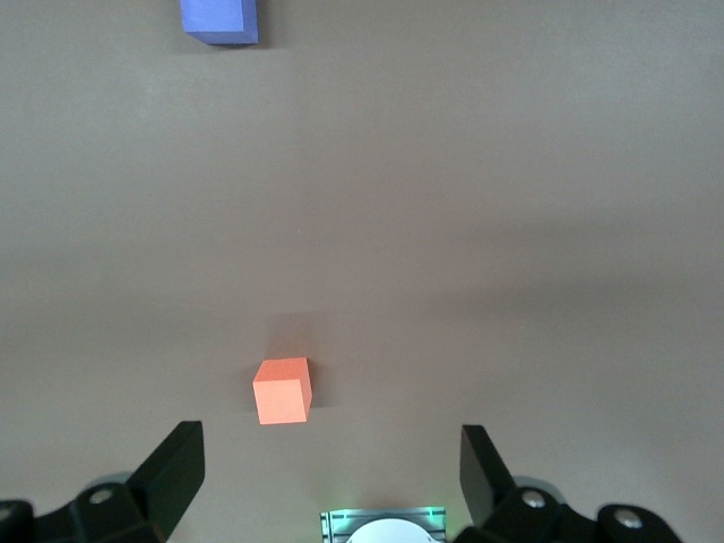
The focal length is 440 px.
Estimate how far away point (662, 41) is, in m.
0.481
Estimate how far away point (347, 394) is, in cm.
61.7
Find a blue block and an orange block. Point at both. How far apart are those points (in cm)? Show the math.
Blue block: at (215, 22), depth ≈ 42.2 cm
Orange block: at (283, 387), depth ≈ 54.7 cm
Gap across the image ≈ 39.0 cm
Depth gap = 54.7 - 42.2 = 12.5 cm
Distance = √(gap across the image² + depth gap²) = √(39.0² + 12.5²) = 41.0 cm
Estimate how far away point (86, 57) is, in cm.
48.3
